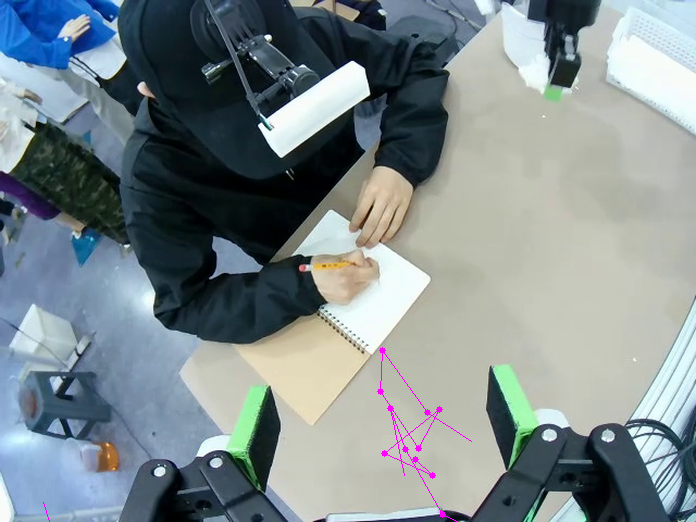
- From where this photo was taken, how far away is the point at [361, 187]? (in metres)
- 0.653 m
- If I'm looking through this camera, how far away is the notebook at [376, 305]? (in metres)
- 0.580 m
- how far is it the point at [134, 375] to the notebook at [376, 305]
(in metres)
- 1.655 m
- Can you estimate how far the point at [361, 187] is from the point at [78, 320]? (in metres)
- 2.125 m
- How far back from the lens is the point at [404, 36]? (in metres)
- 0.619 m
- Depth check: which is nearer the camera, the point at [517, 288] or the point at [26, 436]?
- The point at [517, 288]
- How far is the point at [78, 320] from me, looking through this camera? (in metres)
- 1.954 m
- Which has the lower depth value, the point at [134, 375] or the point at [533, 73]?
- The point at [533, 73]
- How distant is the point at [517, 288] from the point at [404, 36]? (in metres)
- 0.474 m
